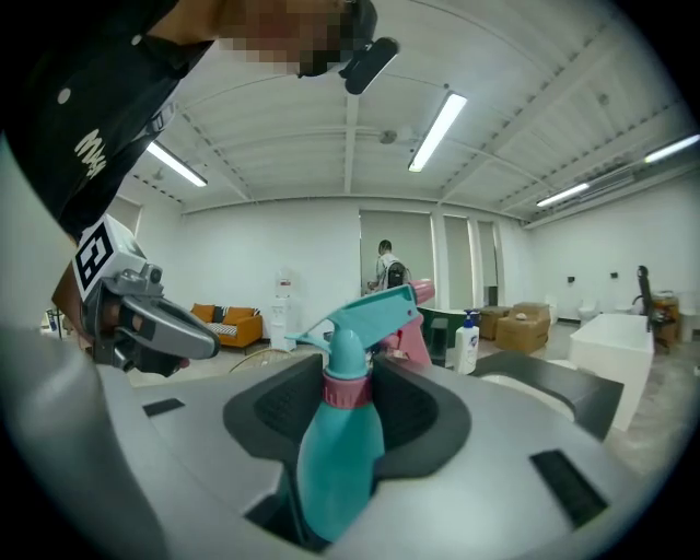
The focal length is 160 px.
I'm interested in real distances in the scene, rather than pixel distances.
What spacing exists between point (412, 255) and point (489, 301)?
2.210 meters

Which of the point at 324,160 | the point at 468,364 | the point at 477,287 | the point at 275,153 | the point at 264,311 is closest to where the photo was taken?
the point at 468,364

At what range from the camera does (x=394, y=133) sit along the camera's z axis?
131.2 cm

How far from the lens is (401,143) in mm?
1782

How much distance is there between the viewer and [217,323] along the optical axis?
241.3 cm

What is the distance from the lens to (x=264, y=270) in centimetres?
275.8

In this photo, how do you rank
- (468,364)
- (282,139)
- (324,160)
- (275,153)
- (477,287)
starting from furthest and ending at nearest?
(477,287), (324,160), (275,153), (282,139), (468,364)

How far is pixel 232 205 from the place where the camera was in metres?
2.780

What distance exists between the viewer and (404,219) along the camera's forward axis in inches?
123.37

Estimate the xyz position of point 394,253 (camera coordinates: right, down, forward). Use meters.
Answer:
(0.807, -0.451, 3.060)

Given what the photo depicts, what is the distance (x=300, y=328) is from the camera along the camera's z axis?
2.731 meters

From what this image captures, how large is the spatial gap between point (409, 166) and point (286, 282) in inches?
95.75

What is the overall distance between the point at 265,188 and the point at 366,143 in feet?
6.585

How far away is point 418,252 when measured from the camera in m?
3.124

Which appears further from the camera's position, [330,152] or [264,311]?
[264,311]

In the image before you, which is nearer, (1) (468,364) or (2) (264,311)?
(1) (468,364)

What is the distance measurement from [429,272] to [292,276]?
259.9 cm

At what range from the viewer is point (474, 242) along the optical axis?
122.41 inches

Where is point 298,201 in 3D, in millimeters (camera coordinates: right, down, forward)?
(-1024, -1431, 2897)

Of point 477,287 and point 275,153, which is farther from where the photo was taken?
point 477,287

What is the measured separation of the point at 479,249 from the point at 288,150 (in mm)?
4044

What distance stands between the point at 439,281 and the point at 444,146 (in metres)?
2.329

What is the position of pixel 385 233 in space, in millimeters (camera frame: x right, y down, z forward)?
(646, -833, 3066)
